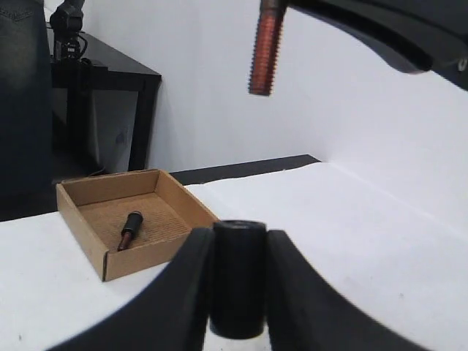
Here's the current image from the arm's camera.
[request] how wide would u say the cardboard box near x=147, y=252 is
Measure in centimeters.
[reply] 15.9cm
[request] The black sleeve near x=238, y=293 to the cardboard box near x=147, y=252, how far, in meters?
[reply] 0.324m
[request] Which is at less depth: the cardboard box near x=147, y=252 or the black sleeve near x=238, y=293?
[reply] the black sleeve
